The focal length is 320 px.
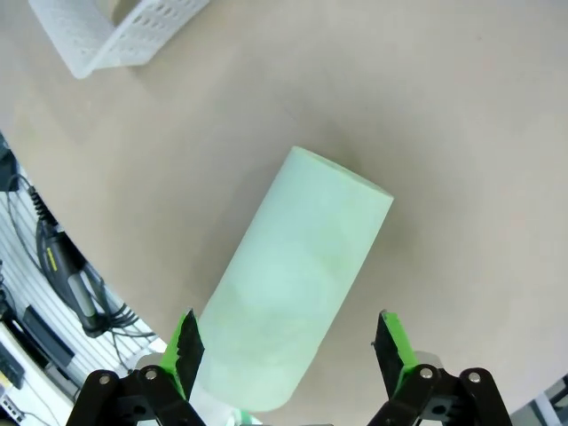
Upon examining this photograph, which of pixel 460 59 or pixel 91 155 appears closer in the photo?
pixel 460 59

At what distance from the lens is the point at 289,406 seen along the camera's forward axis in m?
0.298

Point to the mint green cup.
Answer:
(298,284)

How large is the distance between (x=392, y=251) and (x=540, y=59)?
19.1 cm

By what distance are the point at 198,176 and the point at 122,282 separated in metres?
0.135

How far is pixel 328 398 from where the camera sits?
0.937 feet

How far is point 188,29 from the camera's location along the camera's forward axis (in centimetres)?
19.4

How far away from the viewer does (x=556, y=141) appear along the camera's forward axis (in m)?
0.178

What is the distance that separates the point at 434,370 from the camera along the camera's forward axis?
0.309 feet

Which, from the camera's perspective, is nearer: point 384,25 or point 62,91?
point 384,25

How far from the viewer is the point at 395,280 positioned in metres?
0.234

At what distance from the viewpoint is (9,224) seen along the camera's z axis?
0.466 m

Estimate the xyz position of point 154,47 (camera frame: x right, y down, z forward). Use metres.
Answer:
(-0.094, -0.127, 0.193)

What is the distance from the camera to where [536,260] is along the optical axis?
0.211 m

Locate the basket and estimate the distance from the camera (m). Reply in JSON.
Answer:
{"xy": [115, 35], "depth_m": 0.135}

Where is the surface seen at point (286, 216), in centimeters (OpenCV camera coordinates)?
(0.0, -0.5, 15.8)

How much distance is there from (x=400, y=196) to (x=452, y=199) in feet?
0.127

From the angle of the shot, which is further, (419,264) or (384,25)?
(419,264)

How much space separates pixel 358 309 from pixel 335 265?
10.4 centimetres
